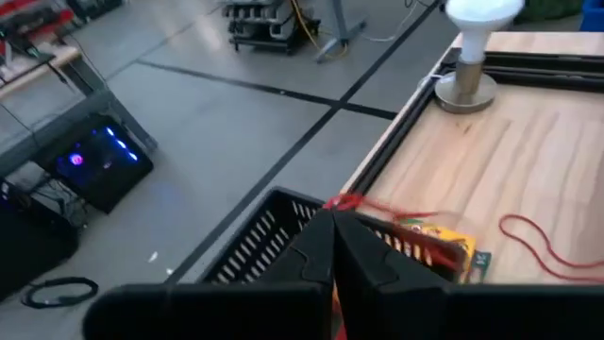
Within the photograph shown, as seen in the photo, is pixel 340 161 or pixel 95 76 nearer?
pixel 340 161

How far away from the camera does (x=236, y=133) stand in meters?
2.256

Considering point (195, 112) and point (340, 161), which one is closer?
point (340, 161)

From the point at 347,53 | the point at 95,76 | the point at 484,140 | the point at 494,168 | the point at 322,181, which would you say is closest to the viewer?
the point at 494,168

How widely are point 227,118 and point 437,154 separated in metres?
2.162

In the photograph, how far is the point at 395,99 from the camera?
6.468 feet

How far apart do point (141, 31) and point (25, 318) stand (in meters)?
4.399

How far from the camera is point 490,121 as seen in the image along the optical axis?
49.2cm

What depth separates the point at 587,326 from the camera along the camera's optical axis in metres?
0.036

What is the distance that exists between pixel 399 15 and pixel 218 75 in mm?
1816

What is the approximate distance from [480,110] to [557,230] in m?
0.237

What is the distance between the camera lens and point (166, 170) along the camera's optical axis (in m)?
2.215

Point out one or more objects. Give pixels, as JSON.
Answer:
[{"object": "black wire basket", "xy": [255, 240]}, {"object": "red rubber band", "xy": [344, 200]}, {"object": "yellow-and-green crayon box", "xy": [461, 240]}]

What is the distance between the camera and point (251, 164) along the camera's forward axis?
6.439ft

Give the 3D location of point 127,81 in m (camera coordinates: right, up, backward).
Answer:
(-2.149, 1.107, -3.689)

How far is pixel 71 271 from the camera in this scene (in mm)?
1792

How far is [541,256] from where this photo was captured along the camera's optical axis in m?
0.336

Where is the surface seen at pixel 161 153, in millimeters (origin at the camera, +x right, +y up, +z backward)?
(-1116, 151, -2383)
